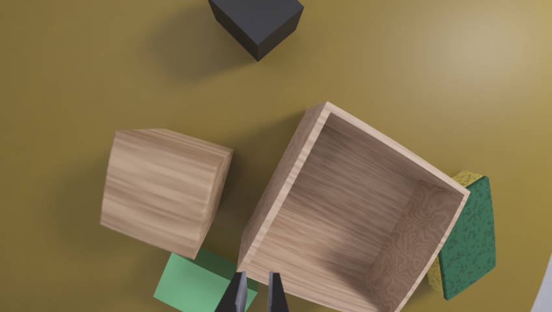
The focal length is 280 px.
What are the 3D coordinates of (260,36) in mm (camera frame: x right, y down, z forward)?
(-9, -68, 147)

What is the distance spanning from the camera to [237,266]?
0.477ft

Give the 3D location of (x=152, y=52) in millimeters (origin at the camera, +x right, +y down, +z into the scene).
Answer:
(-93, -78, 184)

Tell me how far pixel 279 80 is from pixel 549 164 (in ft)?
1.097

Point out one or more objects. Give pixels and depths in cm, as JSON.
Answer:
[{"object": "block", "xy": [164, 188], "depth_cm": 11.9}, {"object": "bin", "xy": [349, 216], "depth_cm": 20.2}, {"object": "sponge", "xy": [467, 241], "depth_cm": 17.9}]

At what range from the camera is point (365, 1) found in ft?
0.618

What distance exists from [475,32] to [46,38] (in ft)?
1.306

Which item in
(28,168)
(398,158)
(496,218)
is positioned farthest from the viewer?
(496,218)

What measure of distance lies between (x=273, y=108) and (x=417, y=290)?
8.41 inches

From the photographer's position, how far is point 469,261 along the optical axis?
182 millimetres

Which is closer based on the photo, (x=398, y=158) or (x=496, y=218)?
(x=398, y=158)

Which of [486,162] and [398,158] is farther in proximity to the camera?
[486,162]

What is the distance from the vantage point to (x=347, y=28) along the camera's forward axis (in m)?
0.190

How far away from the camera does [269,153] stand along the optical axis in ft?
0.646

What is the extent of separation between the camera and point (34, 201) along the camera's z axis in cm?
18.9

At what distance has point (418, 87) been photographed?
19.8 centimetres

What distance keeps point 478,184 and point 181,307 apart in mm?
246

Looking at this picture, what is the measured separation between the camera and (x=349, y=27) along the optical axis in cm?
19.0
